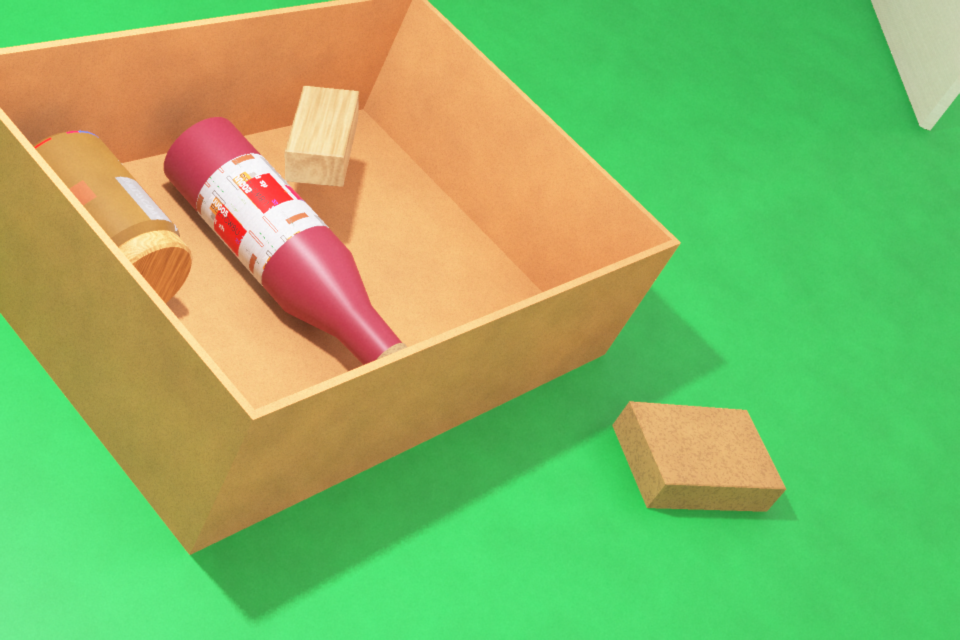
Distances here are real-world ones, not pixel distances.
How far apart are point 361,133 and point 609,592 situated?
1.459ft

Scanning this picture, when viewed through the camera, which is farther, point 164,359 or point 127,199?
point 127,199

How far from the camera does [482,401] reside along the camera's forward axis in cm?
95.3

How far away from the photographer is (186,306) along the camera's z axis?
3.029ft

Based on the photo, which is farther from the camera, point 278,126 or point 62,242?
point 278,126

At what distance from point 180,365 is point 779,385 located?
56.6 cm

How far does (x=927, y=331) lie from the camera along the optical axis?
1.299 meters

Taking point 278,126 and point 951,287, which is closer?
point 278,126

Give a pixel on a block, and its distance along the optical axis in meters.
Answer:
[322,136], 0.977 meters

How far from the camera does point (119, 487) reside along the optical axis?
80.4 cm

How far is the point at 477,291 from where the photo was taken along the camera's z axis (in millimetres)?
1061

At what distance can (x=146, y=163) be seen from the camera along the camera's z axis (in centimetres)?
100.7

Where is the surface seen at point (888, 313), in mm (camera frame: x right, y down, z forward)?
(377, -6, 1293)

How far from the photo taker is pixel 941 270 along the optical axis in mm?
1394

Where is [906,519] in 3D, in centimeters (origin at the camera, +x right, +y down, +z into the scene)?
(33.1, 15.5, 108.6)

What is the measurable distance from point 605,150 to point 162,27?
489 millimetres

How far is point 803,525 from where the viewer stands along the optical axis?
1030 mm

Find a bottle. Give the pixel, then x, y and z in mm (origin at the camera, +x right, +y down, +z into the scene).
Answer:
(277, 236), at (-134, -55, 929)

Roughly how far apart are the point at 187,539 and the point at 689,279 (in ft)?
1.827
